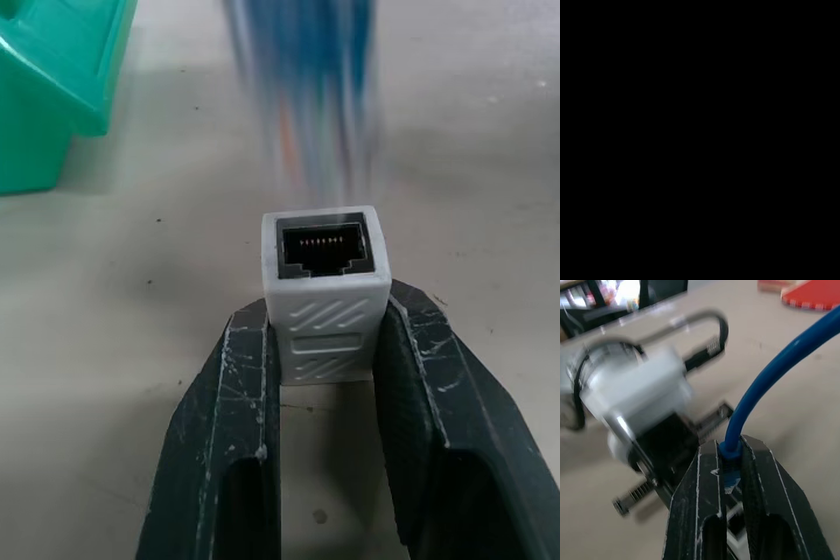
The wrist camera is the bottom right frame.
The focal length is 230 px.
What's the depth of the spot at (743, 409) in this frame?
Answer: 72 mm.
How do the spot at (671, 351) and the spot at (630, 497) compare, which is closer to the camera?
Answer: The spot at (671, 351).
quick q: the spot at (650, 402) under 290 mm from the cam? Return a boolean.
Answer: True
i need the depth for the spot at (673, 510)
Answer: 63 mm.
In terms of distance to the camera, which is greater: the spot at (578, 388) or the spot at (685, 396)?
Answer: The spot at (578, 388).
